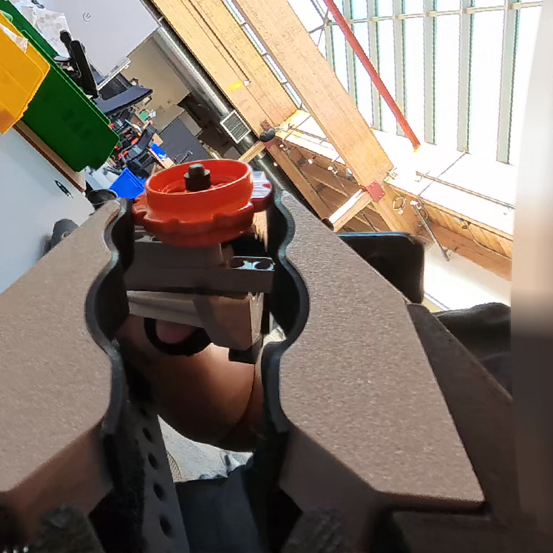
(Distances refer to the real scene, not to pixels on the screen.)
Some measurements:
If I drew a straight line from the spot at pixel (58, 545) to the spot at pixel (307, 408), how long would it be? roughly 3.7 cm
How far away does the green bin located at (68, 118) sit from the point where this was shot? roughly 82.9 cm
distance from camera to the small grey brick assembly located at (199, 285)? roughly 15.0 cm
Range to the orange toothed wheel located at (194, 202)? roughly 12.9 cm
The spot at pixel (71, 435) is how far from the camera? roughly 6.8 cm
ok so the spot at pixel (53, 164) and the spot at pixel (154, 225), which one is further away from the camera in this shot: the spot at pixel (53, 164)
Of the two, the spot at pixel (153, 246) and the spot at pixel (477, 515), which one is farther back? the spot at pixel (153, 246)
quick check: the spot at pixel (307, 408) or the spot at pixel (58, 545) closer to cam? the spot at pixel (58, 545)
